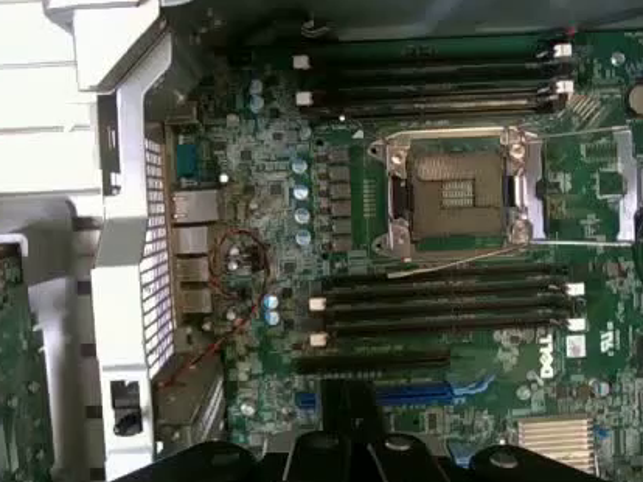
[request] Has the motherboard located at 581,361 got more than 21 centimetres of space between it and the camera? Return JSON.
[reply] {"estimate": true}
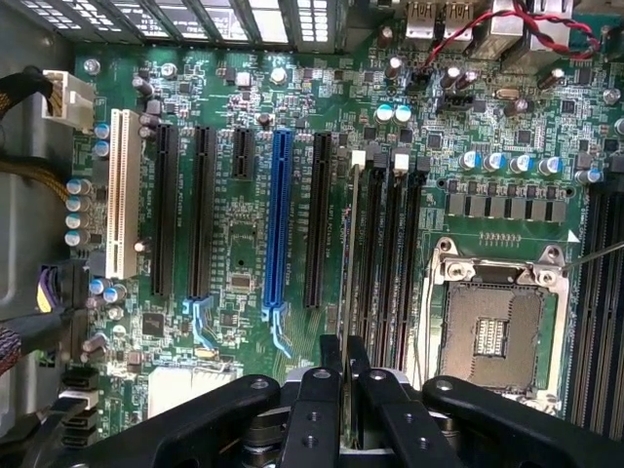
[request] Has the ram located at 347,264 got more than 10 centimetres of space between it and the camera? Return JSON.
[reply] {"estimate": true}
